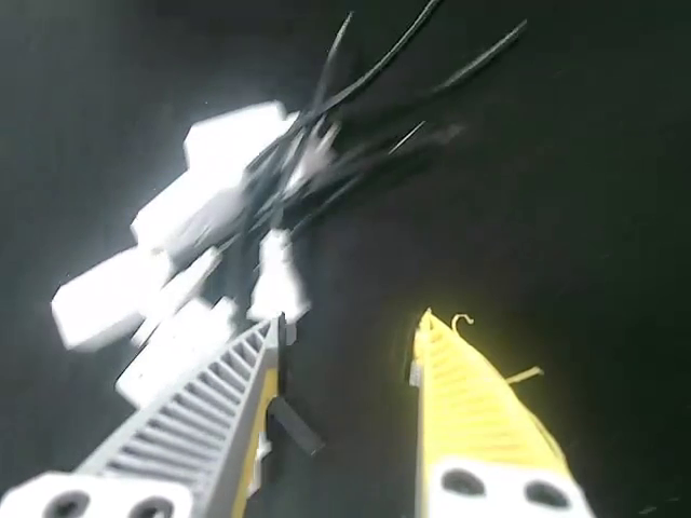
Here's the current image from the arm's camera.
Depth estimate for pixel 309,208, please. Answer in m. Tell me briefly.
Somewhere near 0.24 m.

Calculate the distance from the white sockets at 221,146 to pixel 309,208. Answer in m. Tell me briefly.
The distance is about 0.05 m.

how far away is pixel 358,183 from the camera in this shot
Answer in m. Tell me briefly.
Depth: 0.24 m.

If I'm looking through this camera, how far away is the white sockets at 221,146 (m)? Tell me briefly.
It's 0.23 m away.

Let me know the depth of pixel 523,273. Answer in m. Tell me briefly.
I'd say 0.22 m.

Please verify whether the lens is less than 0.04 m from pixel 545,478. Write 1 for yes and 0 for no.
0

